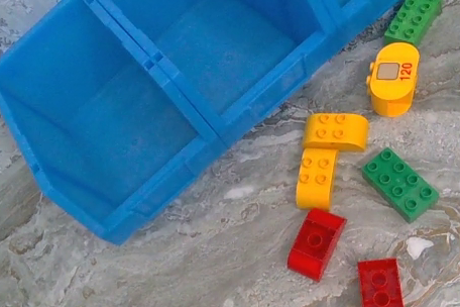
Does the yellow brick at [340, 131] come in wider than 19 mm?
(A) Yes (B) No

A

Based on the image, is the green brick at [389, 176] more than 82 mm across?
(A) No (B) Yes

A

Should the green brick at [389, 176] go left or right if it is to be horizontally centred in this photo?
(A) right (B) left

B

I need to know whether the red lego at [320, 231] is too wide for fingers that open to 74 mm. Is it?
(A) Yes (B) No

B

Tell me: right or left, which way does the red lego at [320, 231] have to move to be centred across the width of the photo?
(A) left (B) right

A

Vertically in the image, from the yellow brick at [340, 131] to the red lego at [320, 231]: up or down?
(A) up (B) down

B

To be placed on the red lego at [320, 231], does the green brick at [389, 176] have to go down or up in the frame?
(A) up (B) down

B

